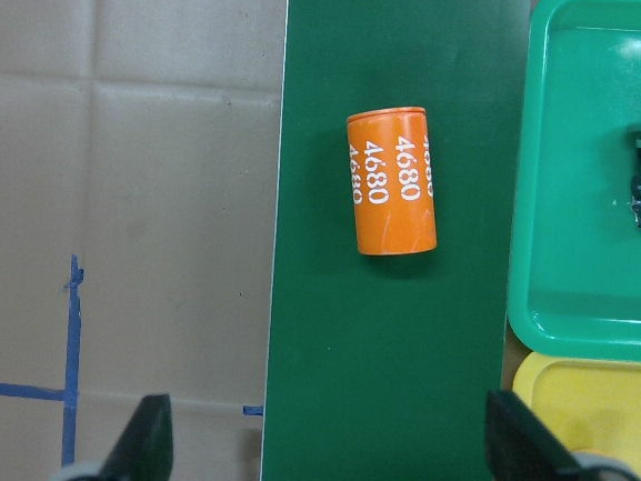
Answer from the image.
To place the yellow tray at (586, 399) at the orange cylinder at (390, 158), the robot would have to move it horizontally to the left in the image.
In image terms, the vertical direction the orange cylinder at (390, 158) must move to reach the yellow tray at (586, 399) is down.
